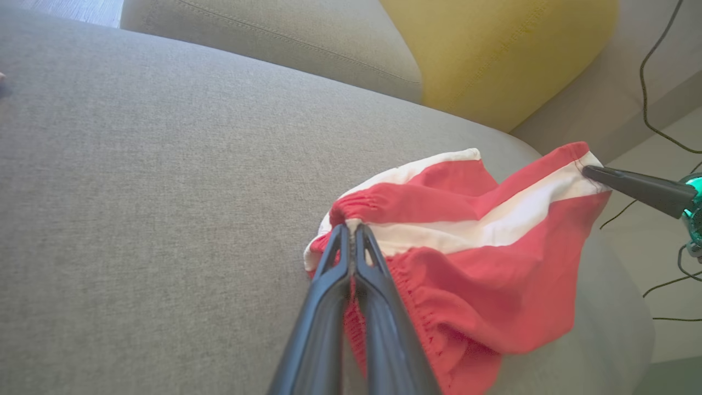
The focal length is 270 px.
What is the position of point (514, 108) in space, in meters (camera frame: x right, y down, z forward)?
(0.419, -0.260, 0.684)

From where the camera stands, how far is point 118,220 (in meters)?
0.139

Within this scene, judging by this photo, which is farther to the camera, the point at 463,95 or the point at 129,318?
the point at 463,95

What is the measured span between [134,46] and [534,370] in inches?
17.50

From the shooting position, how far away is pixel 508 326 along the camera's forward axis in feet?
0.550

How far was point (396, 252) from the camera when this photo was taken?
137 mm

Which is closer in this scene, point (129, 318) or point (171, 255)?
point (129, 318)

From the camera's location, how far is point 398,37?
67.8cm

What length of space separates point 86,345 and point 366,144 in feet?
0.816

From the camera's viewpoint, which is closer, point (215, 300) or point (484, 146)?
point (215, 300)

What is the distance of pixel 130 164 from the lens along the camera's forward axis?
0.519 feet

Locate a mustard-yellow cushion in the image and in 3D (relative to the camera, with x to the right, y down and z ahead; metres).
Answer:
[493,50], at (0.291, -0.327, 0.541)

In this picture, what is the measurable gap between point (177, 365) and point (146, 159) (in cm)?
12.1

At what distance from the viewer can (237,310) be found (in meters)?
0.143

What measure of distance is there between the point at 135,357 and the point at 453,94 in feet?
2.244

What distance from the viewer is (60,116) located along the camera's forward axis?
0.506 ft

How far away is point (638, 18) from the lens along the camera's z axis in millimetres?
538

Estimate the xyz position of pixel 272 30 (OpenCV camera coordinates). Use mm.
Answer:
(-127, -284, 421)
